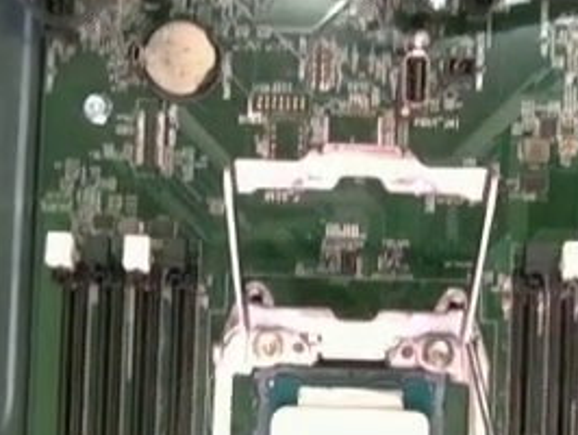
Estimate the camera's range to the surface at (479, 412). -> It's about 0.23 m away.
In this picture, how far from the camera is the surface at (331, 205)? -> Roughly 0.24 m from the viewpoint.
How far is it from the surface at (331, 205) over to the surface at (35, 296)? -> Around 0.09 m.
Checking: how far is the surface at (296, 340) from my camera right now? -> Depth: 0.24 m.
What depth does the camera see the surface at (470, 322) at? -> Looks like 0.23 m.
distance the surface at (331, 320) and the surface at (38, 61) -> Somewhere around 0.11 m.
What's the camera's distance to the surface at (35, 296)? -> Looks like 0.25 m.
